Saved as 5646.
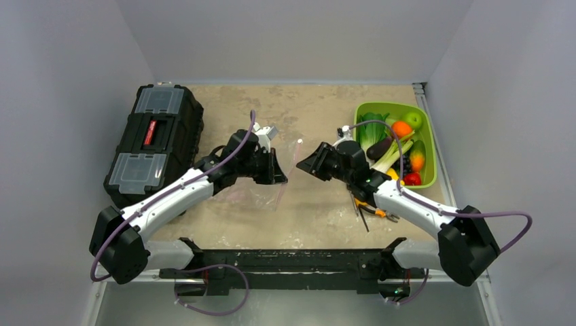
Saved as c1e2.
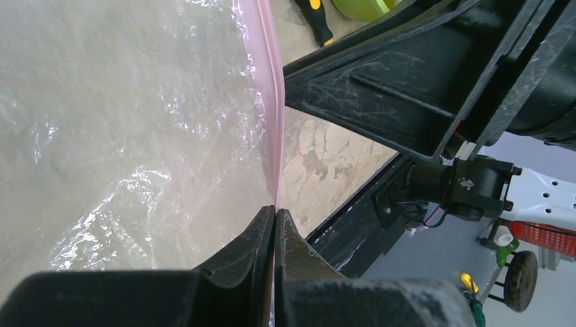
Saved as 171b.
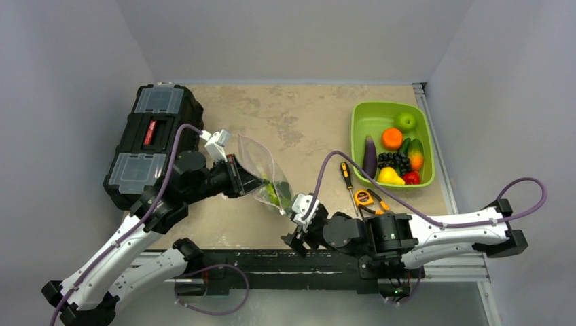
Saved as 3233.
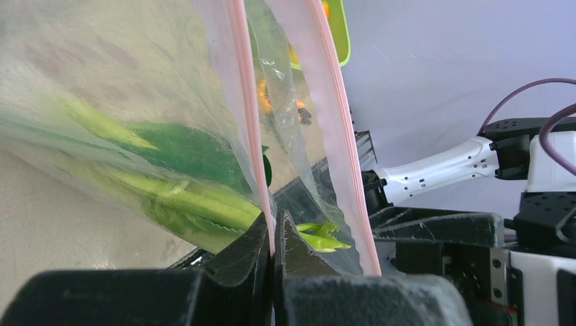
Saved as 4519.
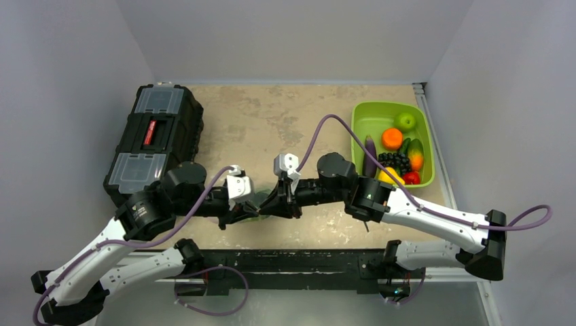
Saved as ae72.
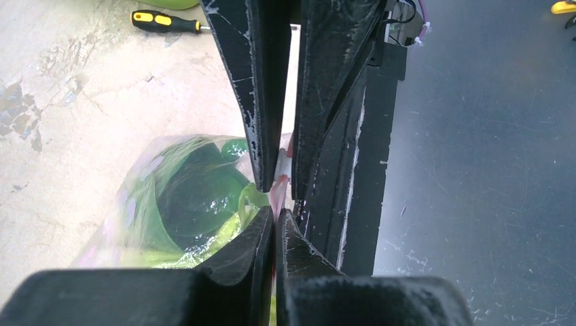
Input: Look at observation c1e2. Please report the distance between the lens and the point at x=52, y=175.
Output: 8.7 inches
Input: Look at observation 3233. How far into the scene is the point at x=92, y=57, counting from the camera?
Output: 11.9 inches
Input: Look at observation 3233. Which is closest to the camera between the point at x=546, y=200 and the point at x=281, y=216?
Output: the point at x=281, y=216
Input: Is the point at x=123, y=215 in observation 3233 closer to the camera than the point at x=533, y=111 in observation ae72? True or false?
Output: true
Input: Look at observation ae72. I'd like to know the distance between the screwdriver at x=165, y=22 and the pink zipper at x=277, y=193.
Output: 16.9 inches
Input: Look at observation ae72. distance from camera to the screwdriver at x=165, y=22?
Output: 17.6 inches
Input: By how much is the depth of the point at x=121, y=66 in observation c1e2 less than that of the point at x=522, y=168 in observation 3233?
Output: 9.2 inches
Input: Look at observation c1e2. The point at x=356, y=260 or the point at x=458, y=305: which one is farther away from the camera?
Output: the point at x=356, y=260
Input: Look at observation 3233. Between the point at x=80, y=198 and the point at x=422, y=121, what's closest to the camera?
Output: the point at x=80, y=198
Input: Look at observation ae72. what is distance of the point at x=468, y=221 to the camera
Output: 16.8 inches
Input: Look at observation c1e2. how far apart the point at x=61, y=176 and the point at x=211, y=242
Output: 5.6 inches
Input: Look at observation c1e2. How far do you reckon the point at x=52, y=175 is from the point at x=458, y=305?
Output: 10.6 inches
